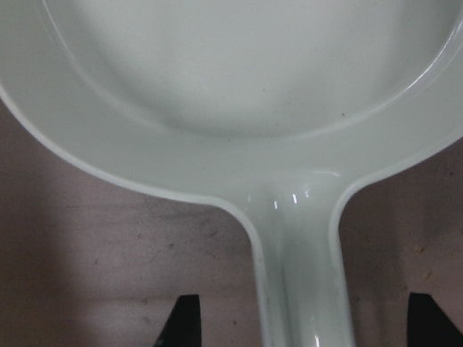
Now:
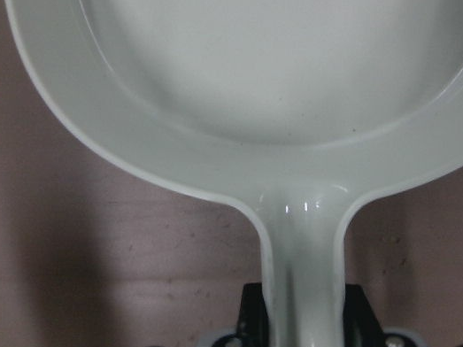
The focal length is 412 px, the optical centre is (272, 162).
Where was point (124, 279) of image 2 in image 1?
[89, 299]
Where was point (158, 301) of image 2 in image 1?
[131, 325]
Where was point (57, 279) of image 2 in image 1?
[9, 299]
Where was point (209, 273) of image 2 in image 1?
[192, 292]
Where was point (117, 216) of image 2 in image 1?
[78, 223]
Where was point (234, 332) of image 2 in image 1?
on the gripper
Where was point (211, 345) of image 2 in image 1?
on the gripper
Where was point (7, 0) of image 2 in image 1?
out of view
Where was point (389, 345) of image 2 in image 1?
on the gripper
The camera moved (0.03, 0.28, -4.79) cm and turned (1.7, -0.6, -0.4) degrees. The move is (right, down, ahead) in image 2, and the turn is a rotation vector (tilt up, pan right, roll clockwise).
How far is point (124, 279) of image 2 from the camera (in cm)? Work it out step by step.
In image 1: (89, 299)
Lens distortion: small
Corrected for the turn = (89, 299) rotated by (-1.7, 0.6, 0.4) degrees = (91, 311)
Shift in x = 91 − 124 = -33 px
Pixels from centre = 91 − 272 = -181 px
Depth = (focal length × move right − pixels from centre × move ahead) ÷ shift = (412 × 0.03 − (-181) × (-4.79)) ÷ (-33) = (12.36 − 866.99) ÷ (-33) = -854.63 ÷ (-33) = 25.9 cm
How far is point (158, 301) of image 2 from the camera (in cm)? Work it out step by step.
In image 1: (131, 325)
Lens distortion: small
Corrected for the turn = (131, 325) rotated by (-1.7, 0.6, 0.4) degrees = (133, 338)
Shift in y = 338 − 301 = 37 px
Pixels from centre = 338 − 162 = 176 px
Depth = (focal length × move down − pixels from centre × move ahead) ÷ shift = (412 × 0.28 − 176 × (-4.79)) ÷ 37 = (115.36 − (-843.04)) ÷ 37 = 958.4 ÷ 37 = 25.9 cm
